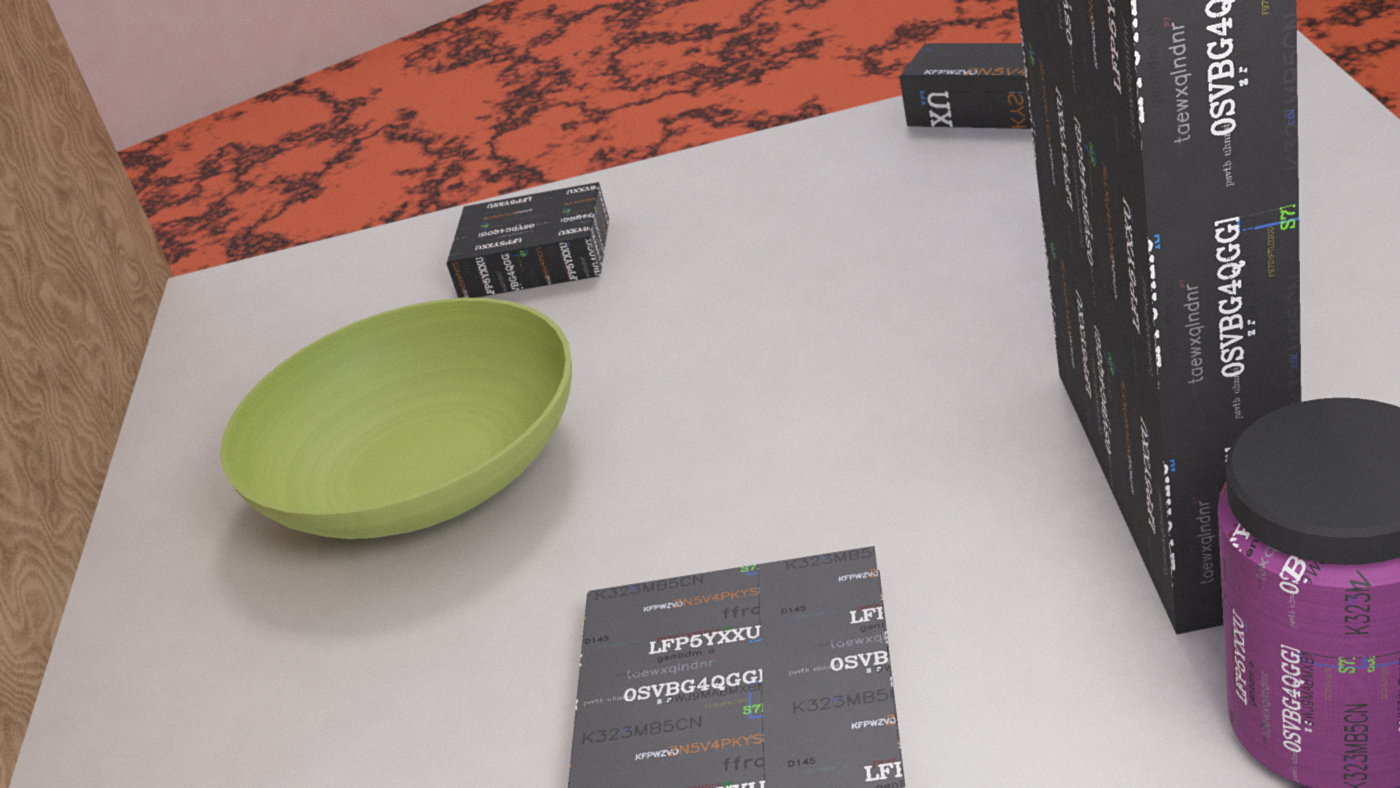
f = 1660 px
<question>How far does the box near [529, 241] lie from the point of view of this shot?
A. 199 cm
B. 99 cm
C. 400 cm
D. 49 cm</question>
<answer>B. 99 cm</answer>
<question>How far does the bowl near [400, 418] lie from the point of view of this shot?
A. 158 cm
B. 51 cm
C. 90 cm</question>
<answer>C. 90 cm</answer>
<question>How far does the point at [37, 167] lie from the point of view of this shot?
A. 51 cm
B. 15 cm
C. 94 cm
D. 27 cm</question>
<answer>C. 94 cm</answer>
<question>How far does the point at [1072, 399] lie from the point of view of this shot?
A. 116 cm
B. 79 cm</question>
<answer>B. 79 cm</answer>
